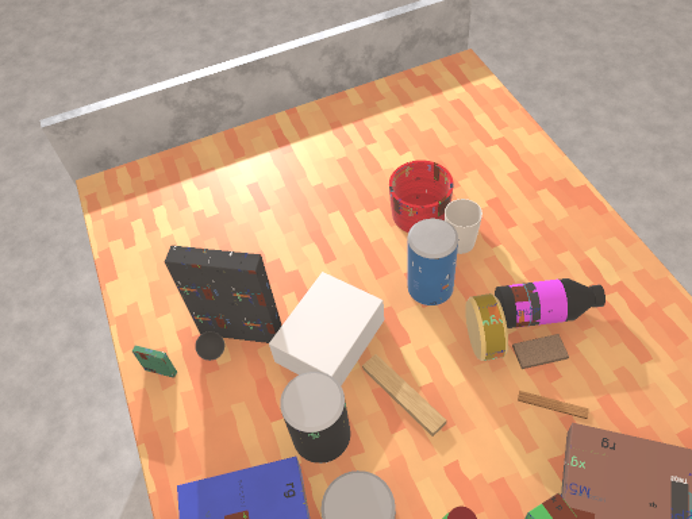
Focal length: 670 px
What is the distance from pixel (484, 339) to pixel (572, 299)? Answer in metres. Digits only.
0.140
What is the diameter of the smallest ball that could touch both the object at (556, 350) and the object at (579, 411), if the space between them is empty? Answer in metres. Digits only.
0.032
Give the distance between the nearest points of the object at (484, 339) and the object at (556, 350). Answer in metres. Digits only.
0.019
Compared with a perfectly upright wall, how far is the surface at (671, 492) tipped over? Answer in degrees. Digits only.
90
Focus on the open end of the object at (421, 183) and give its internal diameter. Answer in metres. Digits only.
0.087
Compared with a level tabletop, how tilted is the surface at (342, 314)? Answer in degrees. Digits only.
0
